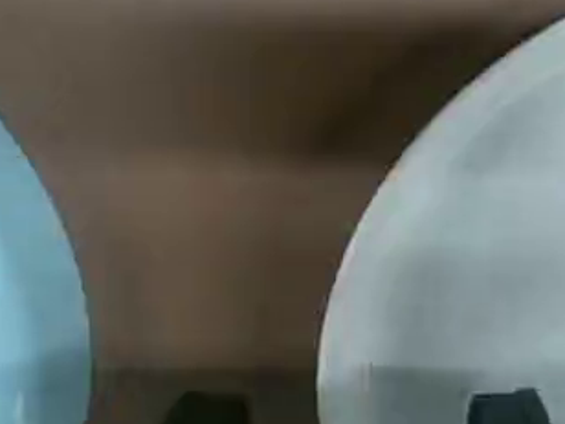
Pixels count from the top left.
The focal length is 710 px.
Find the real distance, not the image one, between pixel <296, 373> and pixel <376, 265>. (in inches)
1.5 in.
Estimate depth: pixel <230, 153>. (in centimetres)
16.0 cm.
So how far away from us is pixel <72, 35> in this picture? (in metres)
0.156 m.
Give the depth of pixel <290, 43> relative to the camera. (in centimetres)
15.0 cm.
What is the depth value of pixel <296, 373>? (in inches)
6.9 in.
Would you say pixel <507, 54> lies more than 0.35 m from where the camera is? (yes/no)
No.
